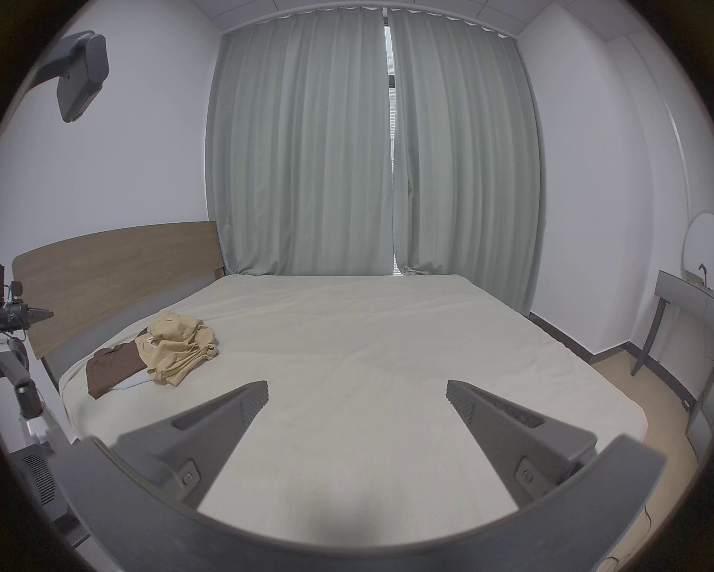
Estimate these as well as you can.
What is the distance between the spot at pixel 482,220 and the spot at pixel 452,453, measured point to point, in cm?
155.4
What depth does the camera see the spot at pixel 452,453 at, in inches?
10.0
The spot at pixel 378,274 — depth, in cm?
149.2
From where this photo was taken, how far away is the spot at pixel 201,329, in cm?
56.1
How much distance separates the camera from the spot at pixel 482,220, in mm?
1300
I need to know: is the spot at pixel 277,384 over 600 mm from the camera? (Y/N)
N
